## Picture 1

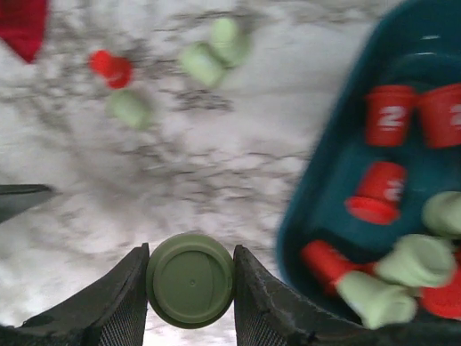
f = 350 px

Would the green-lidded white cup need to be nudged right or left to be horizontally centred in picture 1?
left

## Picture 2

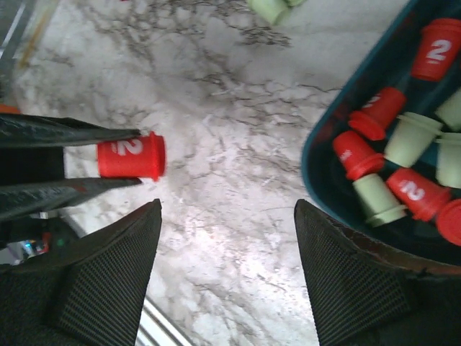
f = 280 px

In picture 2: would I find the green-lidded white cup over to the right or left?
right

